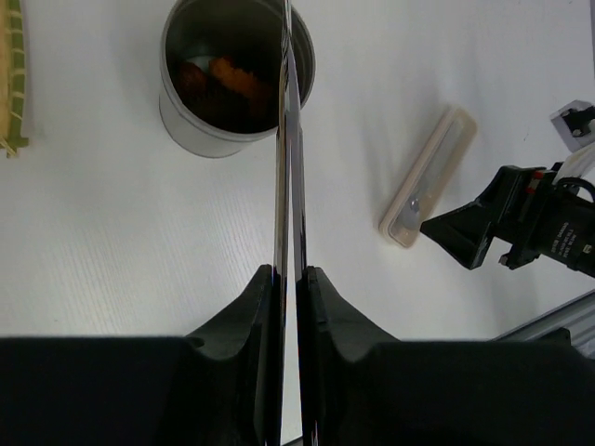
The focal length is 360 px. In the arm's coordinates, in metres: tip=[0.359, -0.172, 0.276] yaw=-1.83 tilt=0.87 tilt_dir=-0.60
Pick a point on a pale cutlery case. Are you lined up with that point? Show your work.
Pale cutlery case: pixel (428, 177)
Spot straight below the gripper: (207, 230)
Gap right in the picture ~ 0.281 m
Gap up in the picture ~ 0.067 m
Picture right, in the arm's axes = (cos(yaw), sin(yaw)) = (cos(-1.83), sin(-1.83)) = (-0.256, -0.967)
Picture up, in the arm's axes = (-sin(yaw), cos(yaw)) = (0.967, -0.256)
Move = gap right * picture right + gap up * picture up = 0.281 * (-0.256, -0.967) + 0.067 * (0.967, -0.256) = (-0.007, -0.289) m
Goal = tip + move = (0.359, -0.172) + (-0.007, -0.289) = (0.352, -0.461) m
Length of the move = sqrt((-0.007)**2 + (-0.289)**2) = 0.289 m
Lined up (within 0.02 m)? 0.289 >= 0.02, so no
